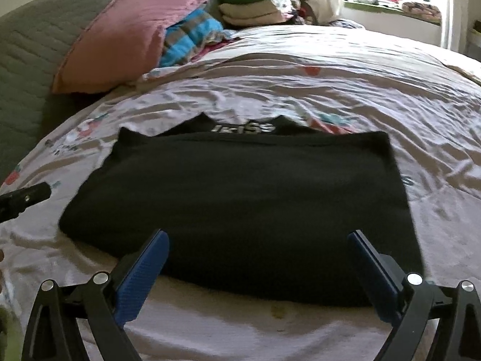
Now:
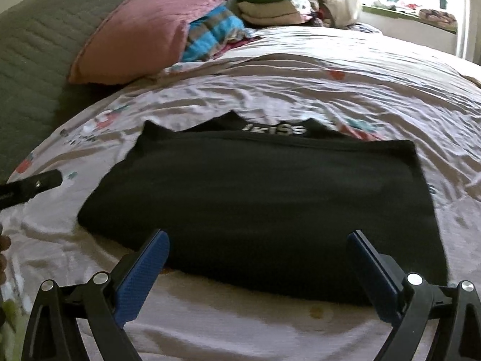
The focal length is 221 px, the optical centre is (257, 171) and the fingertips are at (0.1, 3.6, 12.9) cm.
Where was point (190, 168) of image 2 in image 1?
[159, 171]
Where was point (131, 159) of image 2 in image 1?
[108, 166]
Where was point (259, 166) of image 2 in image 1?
[225, 166]
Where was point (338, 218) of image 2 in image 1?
[309, 215]
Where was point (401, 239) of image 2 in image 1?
[370, 234]
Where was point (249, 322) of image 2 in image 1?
[209, 322]
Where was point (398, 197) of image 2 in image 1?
[370, 191]
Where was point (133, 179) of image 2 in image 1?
[109, 185]
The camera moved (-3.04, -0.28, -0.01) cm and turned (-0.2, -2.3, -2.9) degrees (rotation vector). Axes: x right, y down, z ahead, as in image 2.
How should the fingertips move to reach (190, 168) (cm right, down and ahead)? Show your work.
Match in image 1: (159, 171)
Lens distortion: too large to triangulate
Depth by eye ≈ 26.9 cm
Right of the camera ≈ -8.5 cm
Down from the camera ≈ -0.3 cm
From the fingertips = (right, down, depth) − fingertips = (-8.5, -0.3, 26.9) − (0.1, 3.6, 12.9) = (-8.6, -3.9, 14.0) cm
Between the fingers? no
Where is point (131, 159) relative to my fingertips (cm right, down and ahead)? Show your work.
Match in image 1: (108, 166)
Lens distortion: too large to triangulate
Depth by eye ≈ 30.2 cm
Right of the camera ≈ -19.6 cm
Down from the camera ≈ -1.7 cm
From the fingertips = (right, down, depth) − fingertips = (-19.6, -1.7, 30.2) − (0.1, 3.6, 12.9) = (-19.7, -5.3, 17.3) cm
Between the fingers? no
